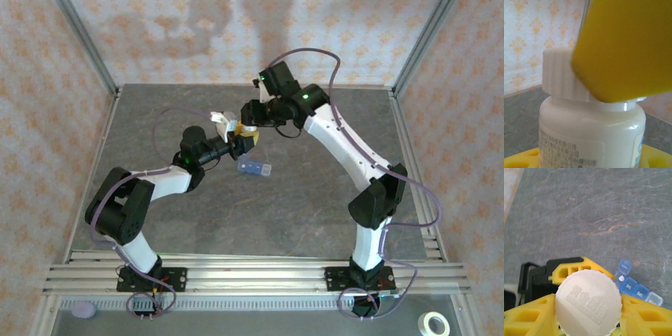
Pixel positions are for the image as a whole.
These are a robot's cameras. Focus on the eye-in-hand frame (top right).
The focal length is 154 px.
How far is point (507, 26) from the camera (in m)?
0.434
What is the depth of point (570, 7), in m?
0.613
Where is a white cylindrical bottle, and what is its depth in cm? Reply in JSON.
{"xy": [591, 144], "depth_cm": 5.1}
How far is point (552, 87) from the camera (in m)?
0.057
